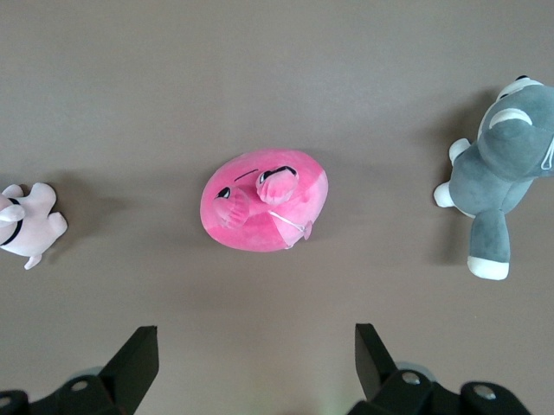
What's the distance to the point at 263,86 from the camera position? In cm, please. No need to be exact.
Somewhere near 53 centimetres.
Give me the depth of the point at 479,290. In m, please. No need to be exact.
The point at 479,290 sits about 0.59 metres away.
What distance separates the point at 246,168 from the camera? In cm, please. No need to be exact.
Its depth is about 44 centimetres.
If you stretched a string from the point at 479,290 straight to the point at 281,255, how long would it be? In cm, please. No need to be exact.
Around 36 centimetres.
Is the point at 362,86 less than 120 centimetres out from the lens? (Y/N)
Y
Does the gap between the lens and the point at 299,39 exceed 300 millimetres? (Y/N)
Y
